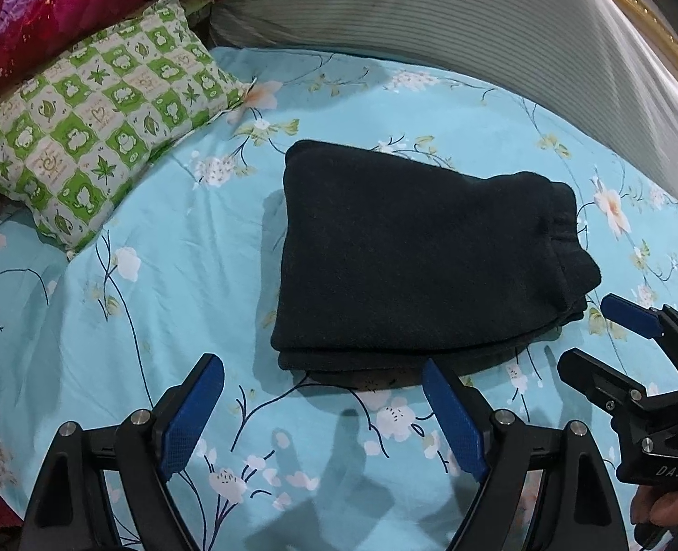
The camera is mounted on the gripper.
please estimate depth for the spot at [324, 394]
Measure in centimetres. Roughly 17 cm
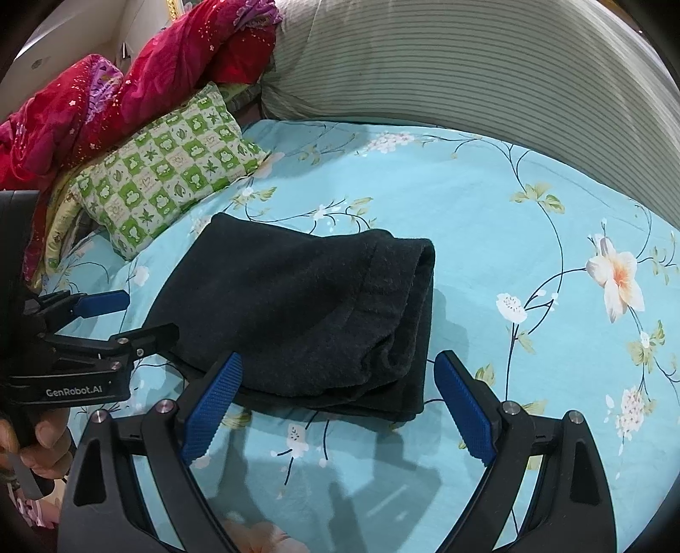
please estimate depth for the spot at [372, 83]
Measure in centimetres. Roughly 36 cm
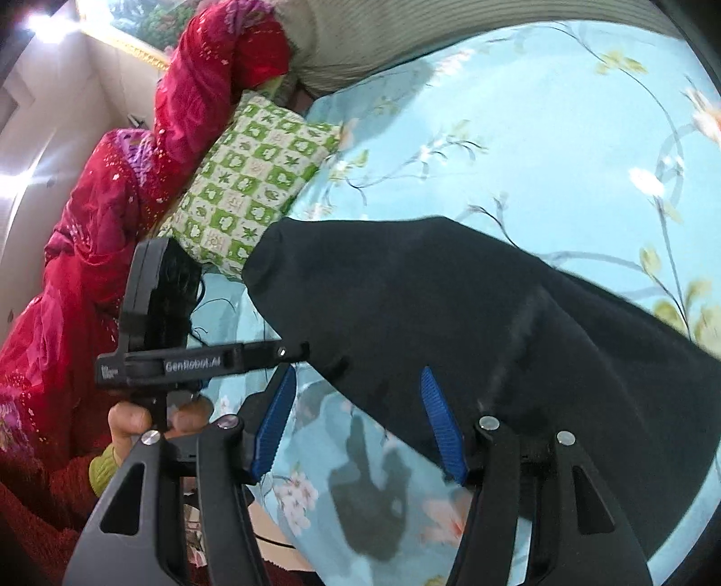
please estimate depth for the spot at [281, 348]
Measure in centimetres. Roughly 18 cm
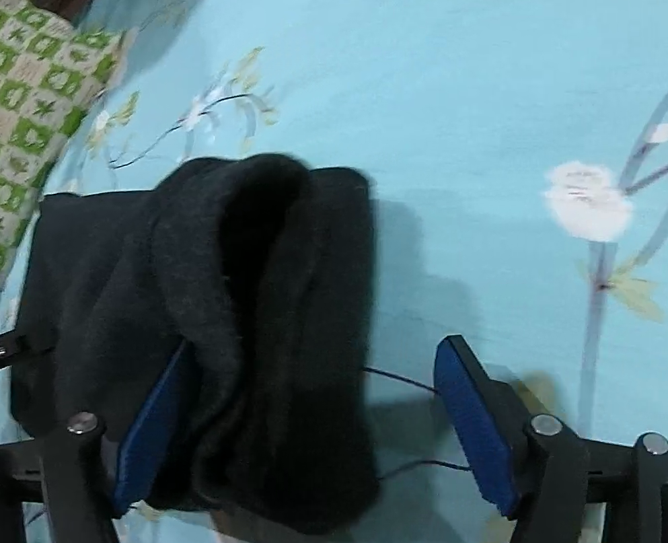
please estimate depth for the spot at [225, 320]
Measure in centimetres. Roughly 11 cm
